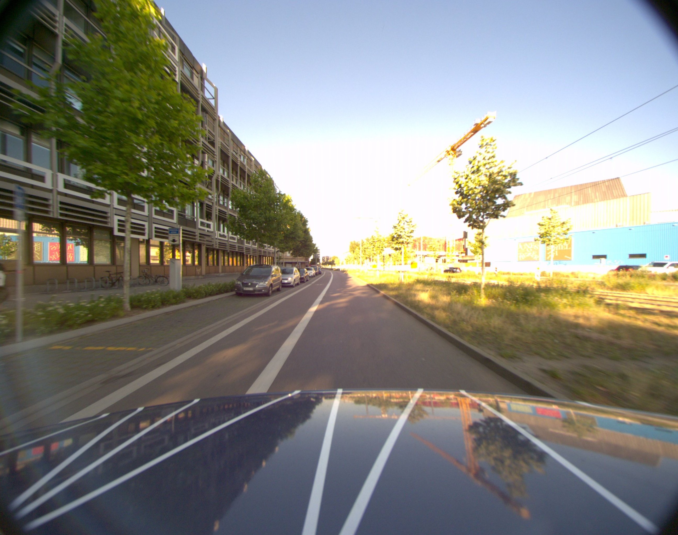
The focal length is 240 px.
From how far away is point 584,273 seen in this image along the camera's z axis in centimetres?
2921

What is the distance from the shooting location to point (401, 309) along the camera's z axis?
27.4 ft

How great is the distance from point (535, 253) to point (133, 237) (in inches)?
2665

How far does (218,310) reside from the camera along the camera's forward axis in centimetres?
925

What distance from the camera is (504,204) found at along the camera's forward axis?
315 inches

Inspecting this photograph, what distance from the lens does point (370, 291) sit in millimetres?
15060

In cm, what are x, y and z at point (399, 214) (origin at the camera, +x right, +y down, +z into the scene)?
(472, -439, 1888)

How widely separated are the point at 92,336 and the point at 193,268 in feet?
58.5

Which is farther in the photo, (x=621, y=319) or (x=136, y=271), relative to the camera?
(x=136, y=271)

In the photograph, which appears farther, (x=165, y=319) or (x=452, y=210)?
(x=452, y=210)

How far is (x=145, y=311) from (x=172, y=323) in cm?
149

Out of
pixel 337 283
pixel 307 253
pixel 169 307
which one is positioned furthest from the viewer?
pixel 307 253

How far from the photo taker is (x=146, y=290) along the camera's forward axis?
542 inches

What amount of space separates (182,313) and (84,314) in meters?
2.58

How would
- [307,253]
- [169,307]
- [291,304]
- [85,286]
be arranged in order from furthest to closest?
[307,253] > [85,286] > [291,304] > [169,307]

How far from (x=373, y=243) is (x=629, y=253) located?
1833 inches

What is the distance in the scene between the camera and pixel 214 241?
75.4 feet

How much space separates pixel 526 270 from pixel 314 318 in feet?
147

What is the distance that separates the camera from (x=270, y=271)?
43.5ft

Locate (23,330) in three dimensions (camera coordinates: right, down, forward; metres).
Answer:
(-6.53, 1.24, 4.90)

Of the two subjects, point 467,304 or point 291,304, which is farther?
point 291,304

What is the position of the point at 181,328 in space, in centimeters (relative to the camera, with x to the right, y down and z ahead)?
(-442, 162, 661)

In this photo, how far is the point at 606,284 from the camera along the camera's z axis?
517 inches
